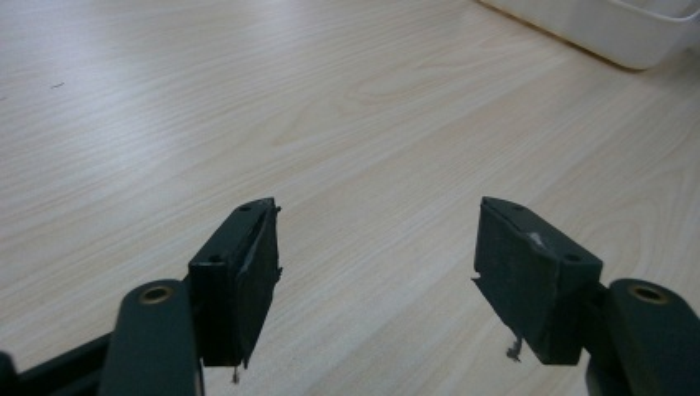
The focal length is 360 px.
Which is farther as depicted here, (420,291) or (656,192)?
(656,192)

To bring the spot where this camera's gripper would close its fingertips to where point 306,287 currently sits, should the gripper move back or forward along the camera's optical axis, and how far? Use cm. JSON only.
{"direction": "forward", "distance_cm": 5.8}

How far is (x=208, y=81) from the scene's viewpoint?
0.281 metres

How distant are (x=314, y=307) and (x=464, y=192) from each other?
11.7 cm

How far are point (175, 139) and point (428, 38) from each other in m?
0.261

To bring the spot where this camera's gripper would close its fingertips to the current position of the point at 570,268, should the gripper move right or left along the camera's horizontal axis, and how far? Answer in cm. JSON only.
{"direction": "right", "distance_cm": 3.3}

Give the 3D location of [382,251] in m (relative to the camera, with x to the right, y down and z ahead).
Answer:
(0.017, 0.028, 0.188)

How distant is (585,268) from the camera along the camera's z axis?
6.8 centimetres

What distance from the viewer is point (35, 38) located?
0.302m

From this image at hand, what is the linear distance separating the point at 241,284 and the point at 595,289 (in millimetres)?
69

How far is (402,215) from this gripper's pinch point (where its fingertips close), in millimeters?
94

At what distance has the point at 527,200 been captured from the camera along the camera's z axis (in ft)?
0.725

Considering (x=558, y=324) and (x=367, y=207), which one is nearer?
(x=558, y=324)

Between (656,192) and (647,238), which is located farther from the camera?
(656,192)

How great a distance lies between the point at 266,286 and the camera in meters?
0.089

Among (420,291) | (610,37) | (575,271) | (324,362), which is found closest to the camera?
(575,271)

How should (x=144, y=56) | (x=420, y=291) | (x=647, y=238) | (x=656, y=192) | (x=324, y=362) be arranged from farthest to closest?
(x=144, y=56), (x=656, y=192), (x=647, y=238), (x=420, y=291), (x=324, y=362)

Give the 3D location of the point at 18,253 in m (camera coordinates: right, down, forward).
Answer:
(-0.160, 0.027, 0.172)

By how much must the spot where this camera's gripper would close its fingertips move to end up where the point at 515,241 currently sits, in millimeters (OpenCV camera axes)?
(29, 3, -31)

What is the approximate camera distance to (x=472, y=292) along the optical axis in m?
0.177

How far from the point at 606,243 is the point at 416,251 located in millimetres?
112

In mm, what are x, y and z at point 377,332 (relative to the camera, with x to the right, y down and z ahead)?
(12, 60, 160)

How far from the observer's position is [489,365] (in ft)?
0.504

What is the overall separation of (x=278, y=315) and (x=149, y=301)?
0.102m

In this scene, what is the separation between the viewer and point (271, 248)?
0.094 metres

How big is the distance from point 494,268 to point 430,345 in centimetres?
8.1

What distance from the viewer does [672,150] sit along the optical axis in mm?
266
